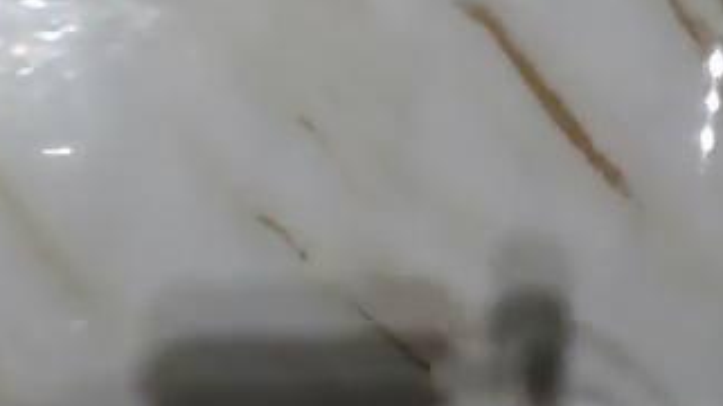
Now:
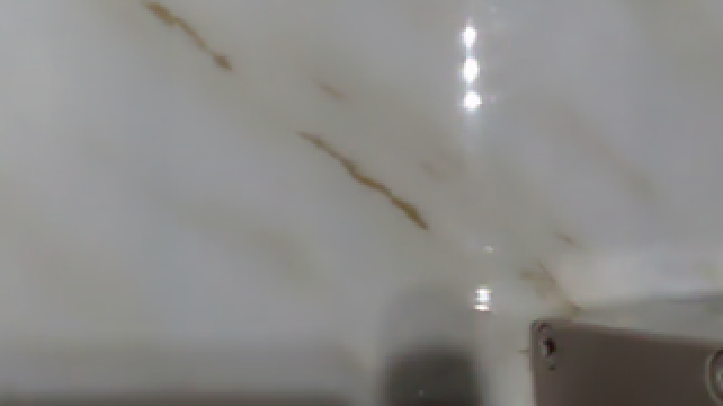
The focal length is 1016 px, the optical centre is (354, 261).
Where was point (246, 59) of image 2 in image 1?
[322, 250]
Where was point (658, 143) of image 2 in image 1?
[635, 327]
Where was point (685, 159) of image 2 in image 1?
[657, 341]
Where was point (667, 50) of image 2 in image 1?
[653, 259]
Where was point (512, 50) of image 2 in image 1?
[522, 253]
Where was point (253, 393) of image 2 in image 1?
out of view
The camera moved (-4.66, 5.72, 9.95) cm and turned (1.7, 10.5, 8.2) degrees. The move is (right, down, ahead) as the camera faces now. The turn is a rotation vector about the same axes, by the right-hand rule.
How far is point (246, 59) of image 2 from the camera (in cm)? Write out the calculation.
Match in image 1: (322, 250)
Lens distortion: small
With the camera's turn undone = (322, 250) rotated by (-1.7, -10.5, -8.2) degrees = (134, 299)
Disparity in y = 299 - 59 = 240 px
Pixels from centre = 299 - 261 = 38 px
Depth = (focal length × move down - pixels from centre × move ahead) / disparity = (1016 × 5.72 - 38 × 9.95) / 240 = (5811.52 - 378.1) / 240 = 5433.42 / 240 = 22.6 cm
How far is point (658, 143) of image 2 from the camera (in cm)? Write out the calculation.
Match in image 1: (635, 327)
Lens distortion: small
With the camera's turn undone = (635, 327) rotated by (-1.7, -10.5, -8.2) degrees = (451, 328)
Disparity in x = 451 - 658 = -207 px
Pixels from centre = 451 - 354 = 97 px
Depth = (focal length × move right - pixels from centre × move ahead) / disparity = (1016 × (-4.66) - 97 × 9.95) / (-207) = (-4734.56 - 965.15) / (-207) = -5699.71 / (-207) = 27.5 cm
